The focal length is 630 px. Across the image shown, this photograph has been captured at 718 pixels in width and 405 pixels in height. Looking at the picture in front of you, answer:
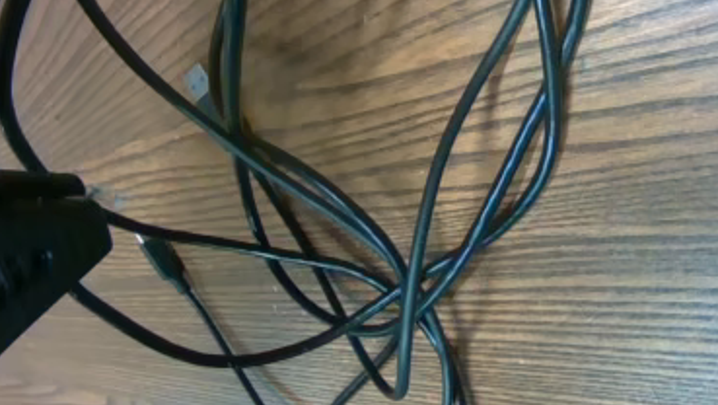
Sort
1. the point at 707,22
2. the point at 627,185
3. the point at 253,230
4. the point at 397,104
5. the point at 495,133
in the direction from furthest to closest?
the point at 253,230 > the point at 397,104 > the point at 495,133 > the point at 627,185 > the point at 707,22

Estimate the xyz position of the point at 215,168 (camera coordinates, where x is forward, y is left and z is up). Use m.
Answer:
(0.306, 0.067, 0.016)

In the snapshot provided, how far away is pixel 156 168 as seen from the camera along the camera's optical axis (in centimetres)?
33.9

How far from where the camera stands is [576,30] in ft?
0.56

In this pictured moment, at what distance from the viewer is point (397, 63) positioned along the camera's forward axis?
21.8 centimetres

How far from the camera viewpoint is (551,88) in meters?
0.18

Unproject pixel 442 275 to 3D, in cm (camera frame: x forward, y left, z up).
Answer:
(22.2, -3.0, -2.6)

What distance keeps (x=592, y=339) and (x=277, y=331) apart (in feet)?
0.54

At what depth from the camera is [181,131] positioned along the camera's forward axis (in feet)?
1.03

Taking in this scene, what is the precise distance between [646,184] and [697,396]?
68mm

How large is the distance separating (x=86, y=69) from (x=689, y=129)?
12.02 inches

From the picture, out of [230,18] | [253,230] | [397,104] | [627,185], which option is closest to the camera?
[627,185]

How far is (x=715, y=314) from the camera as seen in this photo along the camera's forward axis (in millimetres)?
170

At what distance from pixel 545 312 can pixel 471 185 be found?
5.0 centimetres

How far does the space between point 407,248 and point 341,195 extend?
3.4 centimetres

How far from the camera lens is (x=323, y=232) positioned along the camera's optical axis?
0.27m

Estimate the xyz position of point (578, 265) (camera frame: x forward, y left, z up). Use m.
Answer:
(0.194, -0.070, -0.020)

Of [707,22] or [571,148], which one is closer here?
[707,22]

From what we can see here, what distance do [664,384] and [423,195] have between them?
0.10 m

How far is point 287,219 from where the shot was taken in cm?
28.1

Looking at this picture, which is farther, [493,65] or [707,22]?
[493,65]

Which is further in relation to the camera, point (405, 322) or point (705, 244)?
point (405, 322)

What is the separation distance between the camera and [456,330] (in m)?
0.24
